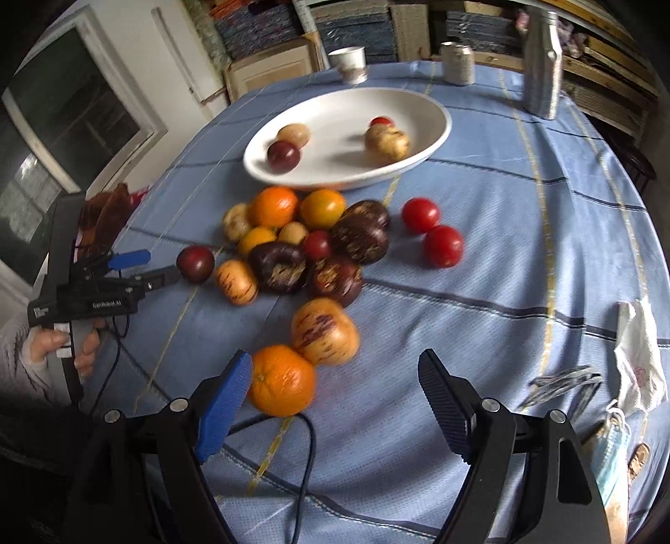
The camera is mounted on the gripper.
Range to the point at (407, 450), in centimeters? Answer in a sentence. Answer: The depth of the point at (407, 450) is 13.3 centimeters.
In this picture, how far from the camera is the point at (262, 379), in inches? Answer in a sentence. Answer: Along the camera's viewing axis, the point at (262, 379) is 5.5 inches out.
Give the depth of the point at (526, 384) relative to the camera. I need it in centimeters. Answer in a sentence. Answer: The point at (526, 384) is at a depth of 12.1 centimeters.
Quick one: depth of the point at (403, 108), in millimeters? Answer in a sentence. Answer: The point at (403, 108) appears at a camera distance of 294 millimeters.
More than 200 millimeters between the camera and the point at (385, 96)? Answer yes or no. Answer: Yes.
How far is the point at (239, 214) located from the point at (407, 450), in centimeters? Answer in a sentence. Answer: The point at (239, 214) and the point at (407, 450) sit about 24.5 centimeters from each other.
